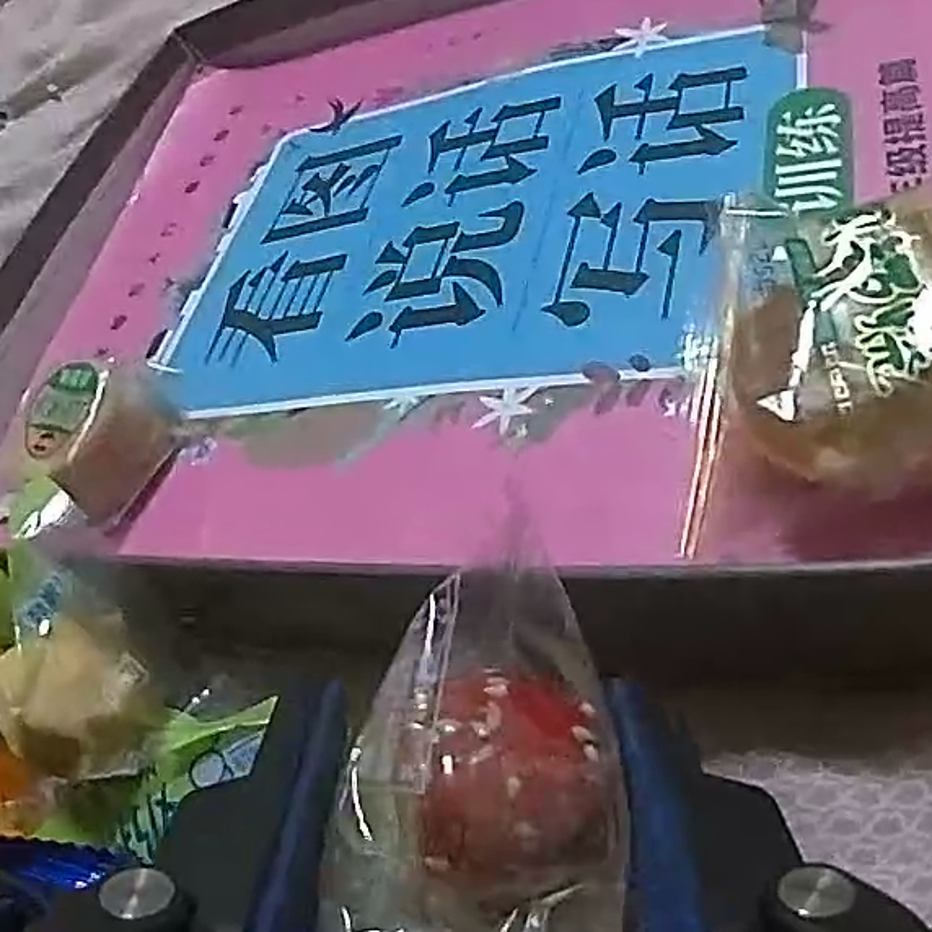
direct distance the tray @ (396,212)–the red round sweet @ (514,808): 18.4 cm
the red round sweet @ (514,808)_width: 1.9 cm
